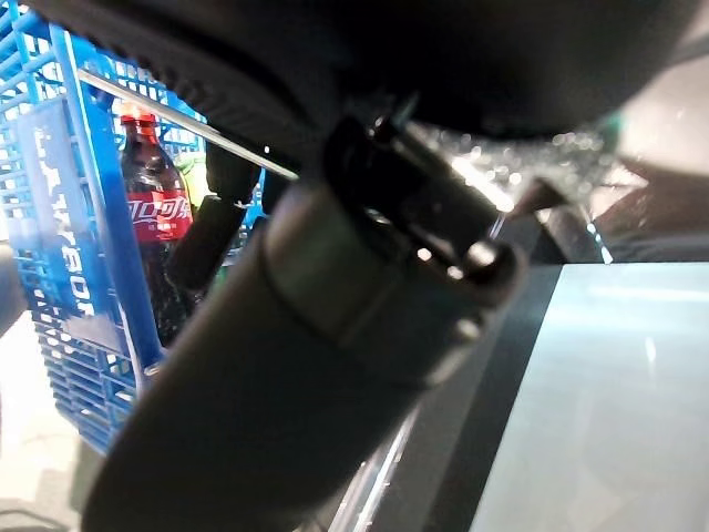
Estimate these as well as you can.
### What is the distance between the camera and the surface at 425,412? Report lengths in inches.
23.0

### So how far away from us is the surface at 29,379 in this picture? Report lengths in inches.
15.6

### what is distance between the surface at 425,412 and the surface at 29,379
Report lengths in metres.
0.559

